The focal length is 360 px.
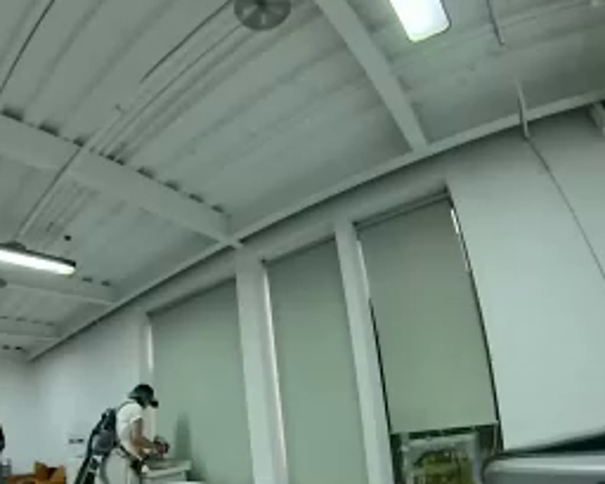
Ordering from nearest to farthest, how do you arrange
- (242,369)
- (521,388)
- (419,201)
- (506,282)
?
1. (521,388)
2. (506,282)
3. (419,201)
4. (242,369)

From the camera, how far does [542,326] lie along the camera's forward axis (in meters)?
1.796

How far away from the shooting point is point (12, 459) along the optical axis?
3884mm

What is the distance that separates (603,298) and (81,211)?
3578 mm

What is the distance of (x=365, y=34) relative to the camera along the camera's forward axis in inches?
63.87

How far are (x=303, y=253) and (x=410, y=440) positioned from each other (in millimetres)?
1686

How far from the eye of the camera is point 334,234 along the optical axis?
2.920 metres

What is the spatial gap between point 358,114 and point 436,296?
127.4 cm

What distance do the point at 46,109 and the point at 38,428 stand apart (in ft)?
17.074

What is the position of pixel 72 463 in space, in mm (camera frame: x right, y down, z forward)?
(-2805, 2482, 3176)

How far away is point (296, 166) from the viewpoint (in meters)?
2.715

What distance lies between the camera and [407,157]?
2442mm

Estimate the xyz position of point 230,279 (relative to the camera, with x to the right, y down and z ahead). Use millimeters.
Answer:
(-685, 344, 3381)

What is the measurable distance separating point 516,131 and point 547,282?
1.043 m

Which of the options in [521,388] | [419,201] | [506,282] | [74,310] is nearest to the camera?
[521,388]

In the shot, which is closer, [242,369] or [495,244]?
[495,244]

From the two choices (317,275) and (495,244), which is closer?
(495,244)

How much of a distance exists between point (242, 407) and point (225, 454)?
0.489 meters

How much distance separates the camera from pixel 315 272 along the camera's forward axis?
2892mm

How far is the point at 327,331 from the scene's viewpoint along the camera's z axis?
2651 mm

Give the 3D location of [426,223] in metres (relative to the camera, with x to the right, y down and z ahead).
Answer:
(0.875, -0.157, 2.561)

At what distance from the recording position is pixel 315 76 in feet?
6.741

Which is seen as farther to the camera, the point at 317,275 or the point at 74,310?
the point at 74,310
